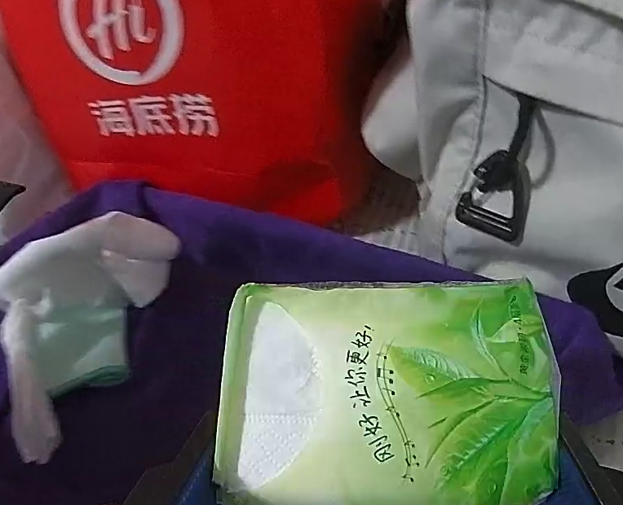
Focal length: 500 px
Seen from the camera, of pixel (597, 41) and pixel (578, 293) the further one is pixel (578, 293).
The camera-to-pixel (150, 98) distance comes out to 275 millimeters.
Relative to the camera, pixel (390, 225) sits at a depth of 325 millimeters.
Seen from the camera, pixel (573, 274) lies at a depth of 201 millimeters.
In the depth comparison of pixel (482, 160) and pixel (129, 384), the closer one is pixel (482, 160).
